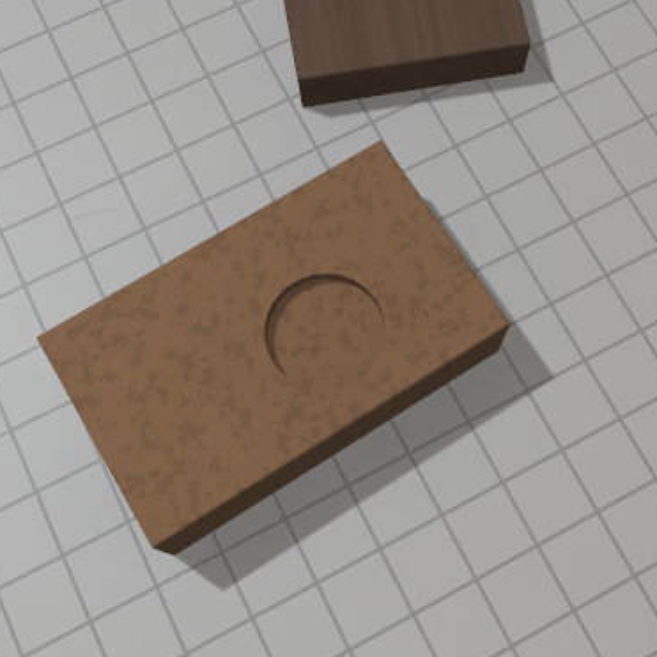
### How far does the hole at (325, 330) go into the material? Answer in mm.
5

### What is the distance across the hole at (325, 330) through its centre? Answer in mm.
33

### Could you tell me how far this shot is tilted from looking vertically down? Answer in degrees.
16

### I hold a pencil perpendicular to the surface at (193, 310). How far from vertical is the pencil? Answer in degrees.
0

